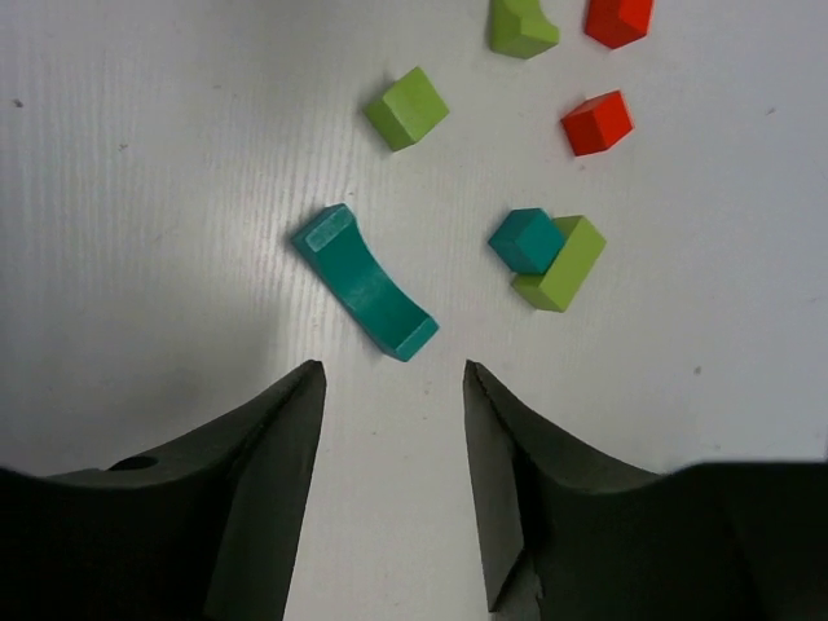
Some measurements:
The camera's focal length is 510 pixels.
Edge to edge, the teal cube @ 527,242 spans 3.4 centimetres.
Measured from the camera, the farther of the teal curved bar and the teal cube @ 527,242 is the teal cube.
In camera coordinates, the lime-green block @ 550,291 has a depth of 27.3 centimetres.
